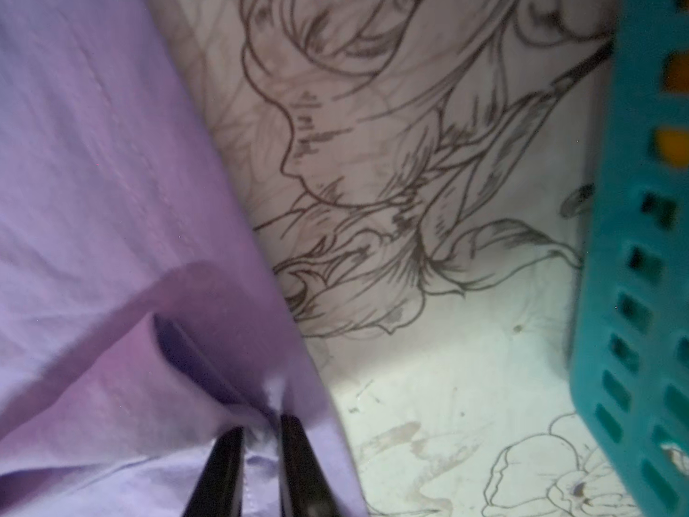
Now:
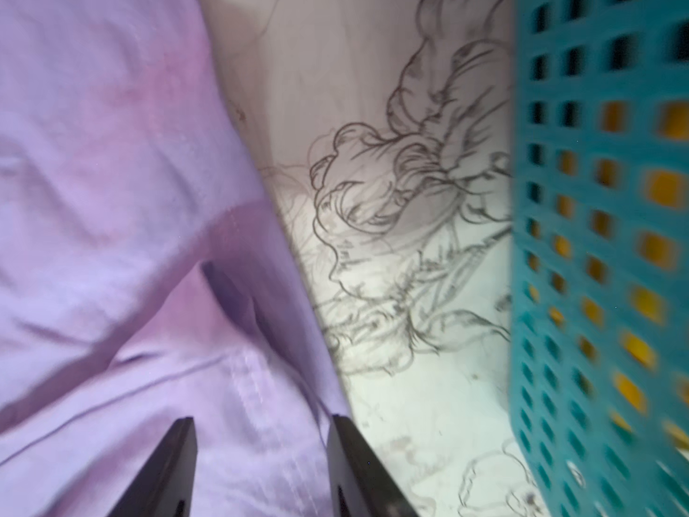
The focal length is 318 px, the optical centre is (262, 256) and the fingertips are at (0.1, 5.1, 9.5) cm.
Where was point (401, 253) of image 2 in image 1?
[407, 115]
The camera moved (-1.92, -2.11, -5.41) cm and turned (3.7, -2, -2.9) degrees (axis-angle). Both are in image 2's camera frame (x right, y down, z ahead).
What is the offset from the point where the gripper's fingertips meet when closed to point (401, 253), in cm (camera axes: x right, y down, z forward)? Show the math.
Match in image 1: (407, 115)
Lens distortion: small
Without the rotation = (407, 115) rotated by (-3.7, 2, 2.9) degrees = (423, 144)
Parallax in y = 144 - 253 = -109 px
Pixels from centre = 144 - 256 = -112 px
Depth = (focal length * move down - pixels from centre * move ahead) / parallax = (318 * (-2.11) - (-112) * (-5.41)) / (-109) = (-670.98 - 605.92) / (-109) = -1276.9 / (-109) = 11.7 cm
Right of the camera = (x - centre x) * depth / focal length = (401 - 262) * 11.7 / 318 = 5.1 cm
Down from the camera = (y - centre y) * depth / focal length = (253 - 256) * 11.7 / 318 = -0.1 cm
Offset = (right, down, depth) - fingertips = (5.1, -0.1, 11.7) - (0.1, 5.1, 9.5) = (5.0, -5.2, 2.2) cm
If I closed now, would that point be between the fingertips? no
